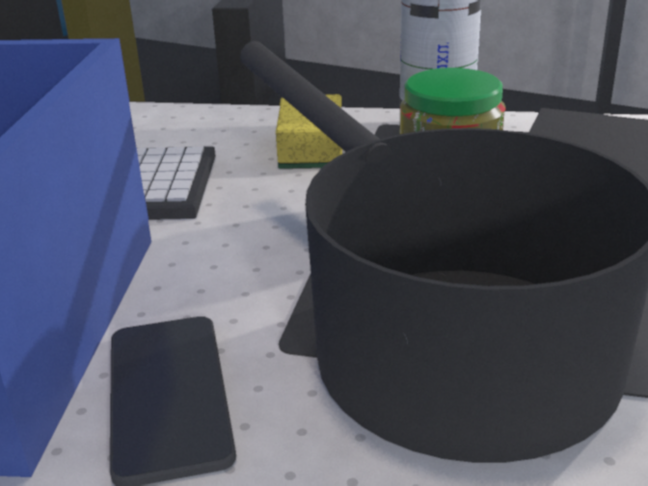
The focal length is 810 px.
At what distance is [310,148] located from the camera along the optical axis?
30.44 inches

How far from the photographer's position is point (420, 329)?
406 millimetres

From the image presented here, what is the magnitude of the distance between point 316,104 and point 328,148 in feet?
0.641

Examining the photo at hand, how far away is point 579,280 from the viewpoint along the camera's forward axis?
1.270 ft

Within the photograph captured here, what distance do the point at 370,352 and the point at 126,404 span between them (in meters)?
0.156

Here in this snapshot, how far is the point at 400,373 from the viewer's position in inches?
16.84

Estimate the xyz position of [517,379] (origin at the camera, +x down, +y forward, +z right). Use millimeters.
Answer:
(69, 411, 98)

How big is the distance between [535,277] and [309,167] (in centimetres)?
27.8

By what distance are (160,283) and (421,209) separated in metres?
0.205

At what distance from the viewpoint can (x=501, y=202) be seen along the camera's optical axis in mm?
571

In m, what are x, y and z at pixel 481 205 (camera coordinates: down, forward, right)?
(-0.026, 0.577, 0.112)

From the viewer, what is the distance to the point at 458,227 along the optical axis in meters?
0.587

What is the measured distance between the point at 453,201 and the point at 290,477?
0.774ft

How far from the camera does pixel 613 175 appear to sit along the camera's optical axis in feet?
1.647

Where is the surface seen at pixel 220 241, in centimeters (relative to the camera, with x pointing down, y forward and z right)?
(-0.1, 66.7, -8.5)

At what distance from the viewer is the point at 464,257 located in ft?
1.966

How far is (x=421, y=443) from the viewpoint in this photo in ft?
1.463
